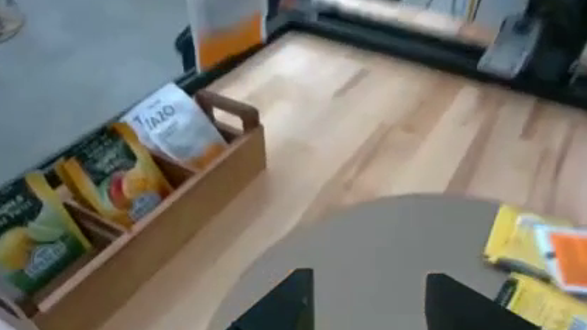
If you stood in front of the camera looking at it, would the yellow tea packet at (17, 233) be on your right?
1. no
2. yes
2
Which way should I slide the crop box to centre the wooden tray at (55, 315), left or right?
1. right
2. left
2
